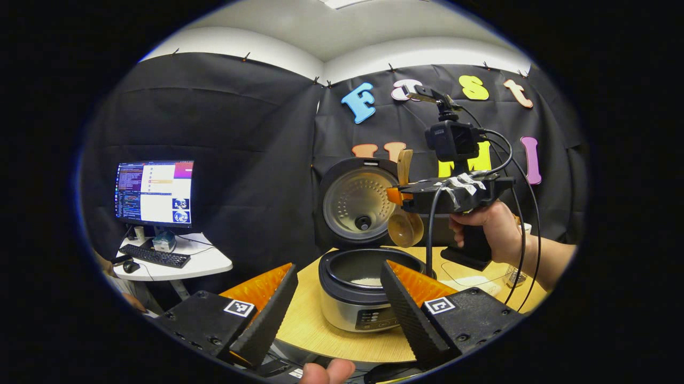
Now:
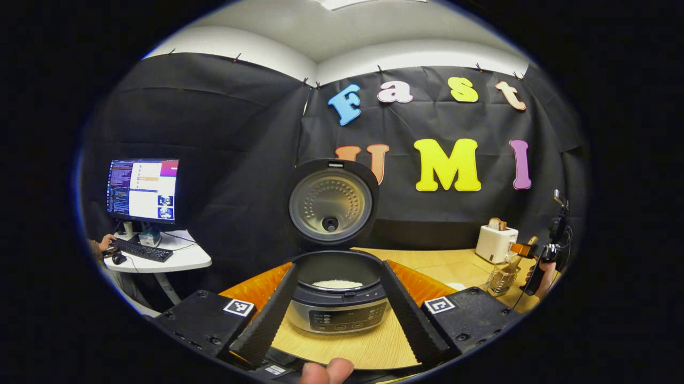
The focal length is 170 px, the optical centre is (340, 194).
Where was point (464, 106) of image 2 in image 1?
[476, 104]
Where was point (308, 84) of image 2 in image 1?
[319, 83]
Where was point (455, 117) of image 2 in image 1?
[468, 115]
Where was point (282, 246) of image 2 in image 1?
[300, 246]
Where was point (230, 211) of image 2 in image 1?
[247, 212]
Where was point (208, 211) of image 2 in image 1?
[224, 212]
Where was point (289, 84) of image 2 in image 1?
[300, 82]
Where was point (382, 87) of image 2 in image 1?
[395, 85]
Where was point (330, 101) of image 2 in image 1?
[343, 99]
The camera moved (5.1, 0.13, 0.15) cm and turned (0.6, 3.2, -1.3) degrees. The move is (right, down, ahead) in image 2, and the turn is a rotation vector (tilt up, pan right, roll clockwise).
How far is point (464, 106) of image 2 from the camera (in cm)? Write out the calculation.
In image 1: (476, 104)
Lens distortion: too large to triangulate
Depth by eye: about 59.2 cm
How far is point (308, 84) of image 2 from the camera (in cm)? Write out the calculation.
In image 1: (319, 83)
Lens distortion: too large to triangulate
Depth by eye: about 109.2 cm
